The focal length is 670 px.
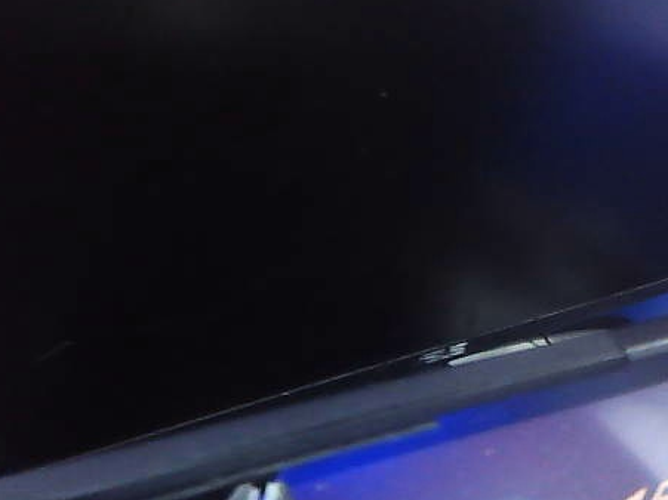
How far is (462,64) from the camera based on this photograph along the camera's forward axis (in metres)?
0.237

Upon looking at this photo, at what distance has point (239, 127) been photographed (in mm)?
207

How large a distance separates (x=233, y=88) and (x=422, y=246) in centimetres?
11.2

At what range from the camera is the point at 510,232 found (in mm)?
299

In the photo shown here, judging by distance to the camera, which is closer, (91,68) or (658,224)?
(91,68)

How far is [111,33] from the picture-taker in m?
0.174

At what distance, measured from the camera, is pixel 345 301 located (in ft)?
0.886

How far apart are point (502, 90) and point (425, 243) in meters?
0.067

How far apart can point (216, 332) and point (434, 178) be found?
0.101m

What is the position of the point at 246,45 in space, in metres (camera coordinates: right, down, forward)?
(-0.026, -0.060, 0.194)

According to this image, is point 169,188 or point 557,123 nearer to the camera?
point 169,188

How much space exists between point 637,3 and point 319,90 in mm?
142

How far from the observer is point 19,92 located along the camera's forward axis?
17.1 cm

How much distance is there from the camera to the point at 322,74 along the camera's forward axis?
21.1 centimetres

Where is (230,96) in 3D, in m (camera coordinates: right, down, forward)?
(-0.031, -0.046, 0.200)

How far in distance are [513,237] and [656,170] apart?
88mm

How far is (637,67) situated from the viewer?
28.4 cm

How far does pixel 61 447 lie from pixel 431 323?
158mm

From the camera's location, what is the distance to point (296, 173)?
0.226 meters

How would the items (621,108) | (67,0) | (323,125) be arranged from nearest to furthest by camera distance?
(67,0) → (323,125) → (621,108)

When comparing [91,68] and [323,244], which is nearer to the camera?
[91,68]

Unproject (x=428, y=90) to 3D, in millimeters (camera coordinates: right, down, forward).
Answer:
(33, -56, 236)

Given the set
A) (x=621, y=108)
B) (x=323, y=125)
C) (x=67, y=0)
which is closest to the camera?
(x=67, y=0)
